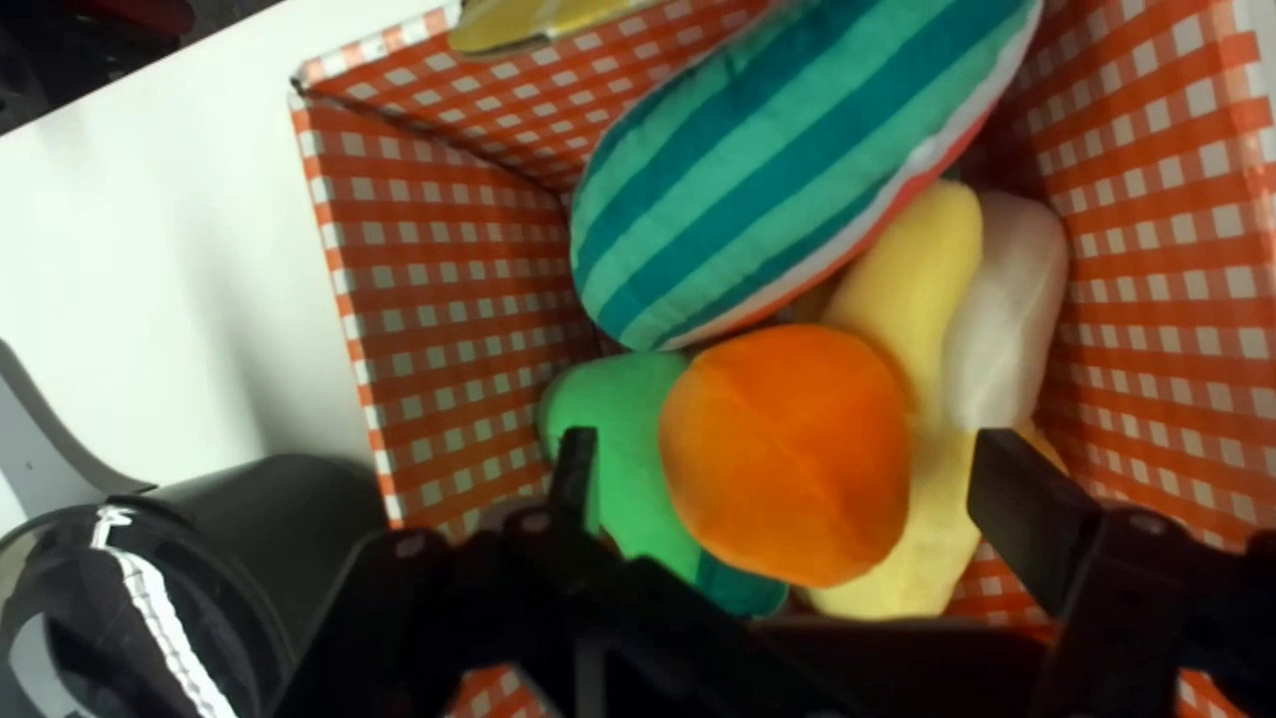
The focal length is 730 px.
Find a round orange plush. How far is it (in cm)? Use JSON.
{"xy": [782, 420], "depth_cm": 14.2}
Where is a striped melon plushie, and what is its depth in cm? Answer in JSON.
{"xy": [755, 173], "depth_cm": 12.1}
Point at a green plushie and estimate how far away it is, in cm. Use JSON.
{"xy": [609, 392], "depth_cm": 19.2}
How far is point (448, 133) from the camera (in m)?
0.189
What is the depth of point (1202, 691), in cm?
16.1
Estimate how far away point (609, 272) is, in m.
0.149
